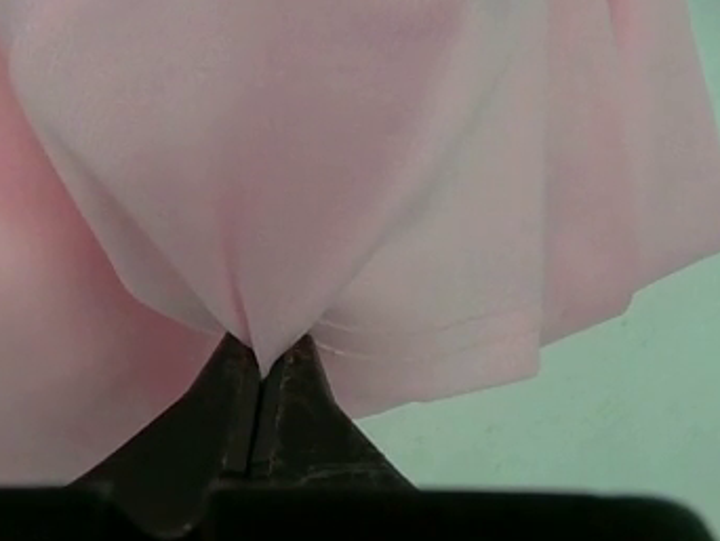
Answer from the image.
Can you see the thin fabric?
yep

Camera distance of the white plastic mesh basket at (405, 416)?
I can't tell, because I don't see any white plastic mesh basket.

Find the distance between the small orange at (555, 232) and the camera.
I can't answer that: there isn't a small orange in the photo.

